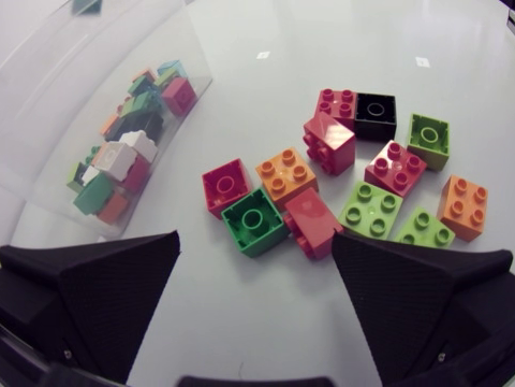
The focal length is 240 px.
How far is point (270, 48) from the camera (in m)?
0.290
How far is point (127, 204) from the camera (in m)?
0.207
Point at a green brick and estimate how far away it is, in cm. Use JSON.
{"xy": [252, 221], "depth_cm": 15.3}
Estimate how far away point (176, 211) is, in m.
0.200
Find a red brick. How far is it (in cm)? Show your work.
Location: (313, 225)
Edge pixels: (295, 237), (332, 212)
Size in the image = √((332 - 295)² + (237 - 212)²) = 45 px
Physical size ≈ 2.5 cm
Distance from the camera = focal length × physical size / size in the image = 240 × 2.5 / 45 = 13.3 cm
